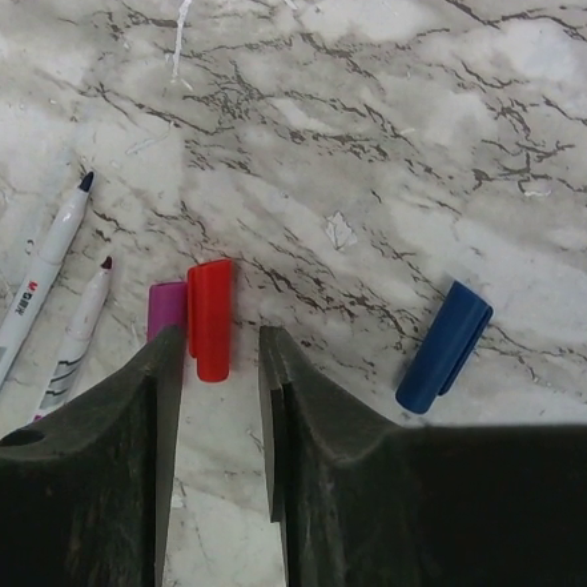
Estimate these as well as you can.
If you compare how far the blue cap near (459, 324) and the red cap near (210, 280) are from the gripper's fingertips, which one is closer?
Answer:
red cap
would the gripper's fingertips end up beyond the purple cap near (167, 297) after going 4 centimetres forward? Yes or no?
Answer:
yes
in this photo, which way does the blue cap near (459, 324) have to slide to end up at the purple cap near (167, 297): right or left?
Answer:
left
